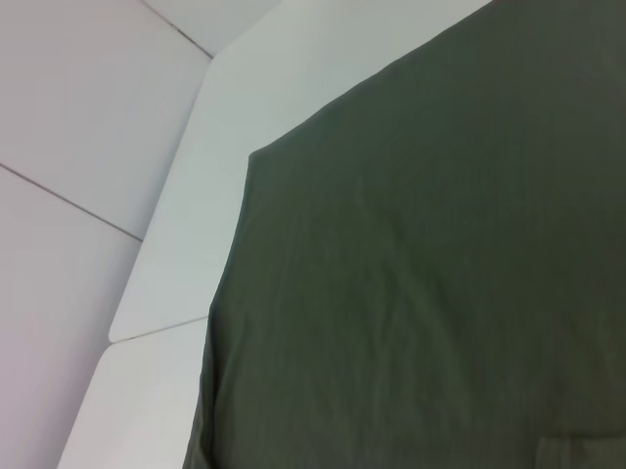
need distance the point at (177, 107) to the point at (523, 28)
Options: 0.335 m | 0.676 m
0.676 m

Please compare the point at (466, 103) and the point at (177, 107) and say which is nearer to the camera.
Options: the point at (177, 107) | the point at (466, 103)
the point at (466, 103)

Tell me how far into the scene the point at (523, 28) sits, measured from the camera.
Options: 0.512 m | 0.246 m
0.512 m

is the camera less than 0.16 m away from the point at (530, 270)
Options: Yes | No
No

